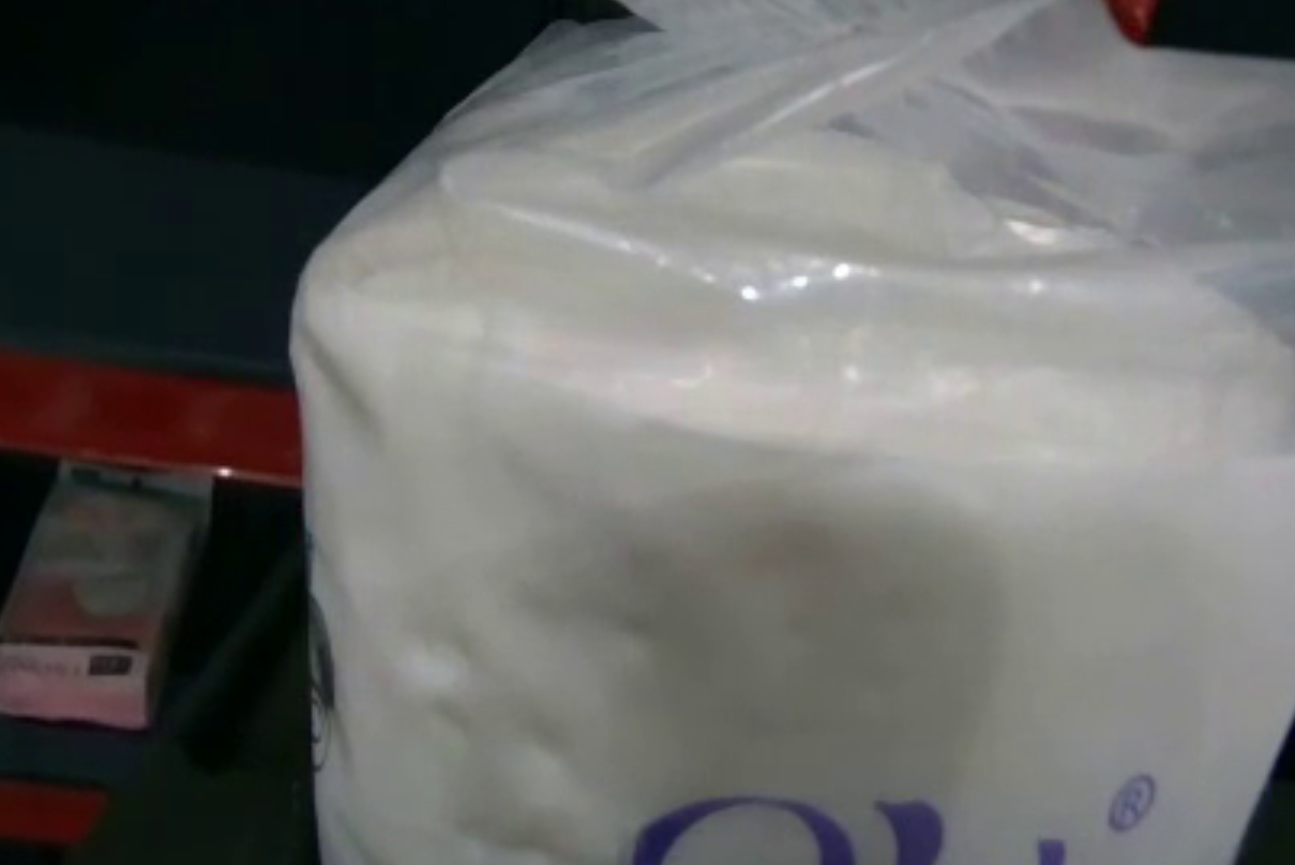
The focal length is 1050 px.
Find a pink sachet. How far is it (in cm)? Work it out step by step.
Location: (69, 667)
Edge pixels: (19, 573), (173, 617)
Span in the image = √((173 − 19)² + (617 − 573)²) = 160 px
Real span ≈ 11.9 cm
Distance from the camera = focal length × real span ÷ span in the image = 1050 × 11.9 ÷ 160 = 78.1 cm
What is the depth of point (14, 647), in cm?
71.4
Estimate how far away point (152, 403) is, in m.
0.390
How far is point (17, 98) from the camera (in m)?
0.485
